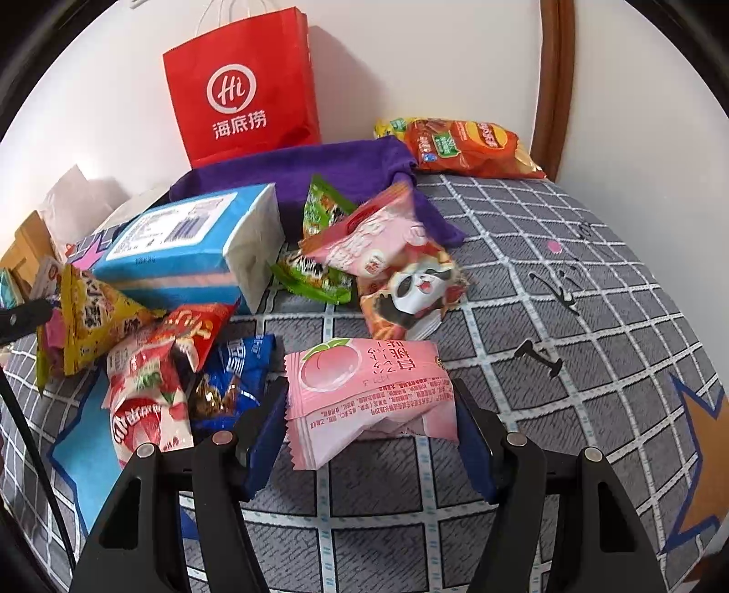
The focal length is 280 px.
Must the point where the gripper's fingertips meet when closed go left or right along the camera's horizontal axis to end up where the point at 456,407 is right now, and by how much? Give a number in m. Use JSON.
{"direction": "right", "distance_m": 0.030}

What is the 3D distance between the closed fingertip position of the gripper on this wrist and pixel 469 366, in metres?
0.054

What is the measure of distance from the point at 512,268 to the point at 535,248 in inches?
1.85

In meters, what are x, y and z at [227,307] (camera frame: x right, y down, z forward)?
(-0.085, -0.002, 0.152)

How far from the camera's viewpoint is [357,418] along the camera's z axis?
87 mm

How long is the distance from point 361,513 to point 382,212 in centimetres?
14.6

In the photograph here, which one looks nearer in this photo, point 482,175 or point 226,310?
point 226,310

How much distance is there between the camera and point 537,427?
4.33 inches

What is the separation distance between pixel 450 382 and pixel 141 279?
0.679 feet

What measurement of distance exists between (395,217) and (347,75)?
1.460 feet

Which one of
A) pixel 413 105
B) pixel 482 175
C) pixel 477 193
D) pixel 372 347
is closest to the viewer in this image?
pixel 372 347

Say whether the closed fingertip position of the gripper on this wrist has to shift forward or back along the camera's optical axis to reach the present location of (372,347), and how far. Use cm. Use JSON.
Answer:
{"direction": "back", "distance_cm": 1.8}

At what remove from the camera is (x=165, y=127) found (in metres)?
0.373

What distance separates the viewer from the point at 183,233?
148 millimetres

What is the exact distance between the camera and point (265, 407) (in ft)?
0.292

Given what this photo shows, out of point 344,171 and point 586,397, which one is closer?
point 586,397

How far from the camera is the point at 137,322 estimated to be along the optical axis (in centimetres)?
14.8

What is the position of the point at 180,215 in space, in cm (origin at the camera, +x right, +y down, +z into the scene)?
(-14.3, -7.1, 16.8)

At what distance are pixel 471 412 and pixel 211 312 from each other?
0.145 metres

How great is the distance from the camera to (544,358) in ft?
0.450

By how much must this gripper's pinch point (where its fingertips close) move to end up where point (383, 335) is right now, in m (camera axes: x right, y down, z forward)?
(0.005, -0.024, 0.007)

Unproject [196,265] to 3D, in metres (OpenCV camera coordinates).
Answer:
(-0.103, -0.027, 0.142)

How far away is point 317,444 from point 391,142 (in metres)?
0.360

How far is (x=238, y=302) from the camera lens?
0.159m

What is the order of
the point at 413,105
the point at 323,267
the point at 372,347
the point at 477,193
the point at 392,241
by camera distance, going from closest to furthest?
the point at 372,347, the point at 392,241, the point at 323,267, the point at 477,193, the point at 413,105

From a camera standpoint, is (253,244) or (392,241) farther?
(253,244)

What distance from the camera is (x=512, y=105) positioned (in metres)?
0.412
